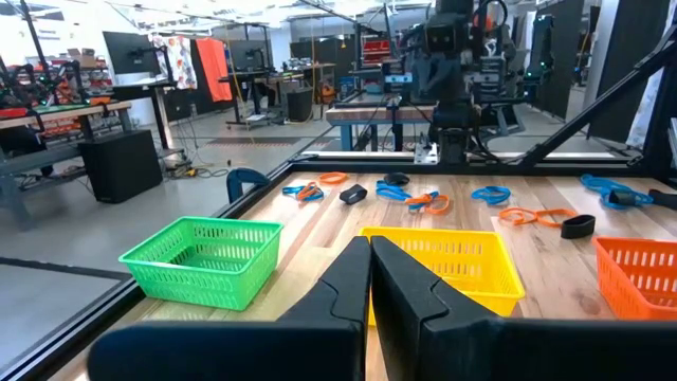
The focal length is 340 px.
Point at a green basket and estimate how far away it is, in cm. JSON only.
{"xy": [219, 273], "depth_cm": 34.4}
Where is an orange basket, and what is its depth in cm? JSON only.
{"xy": [636, 260], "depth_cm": 32.3}
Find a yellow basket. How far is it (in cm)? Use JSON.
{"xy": [463, 254], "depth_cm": 37.8}
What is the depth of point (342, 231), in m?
0.521
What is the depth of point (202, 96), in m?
4.766
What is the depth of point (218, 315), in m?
0.359
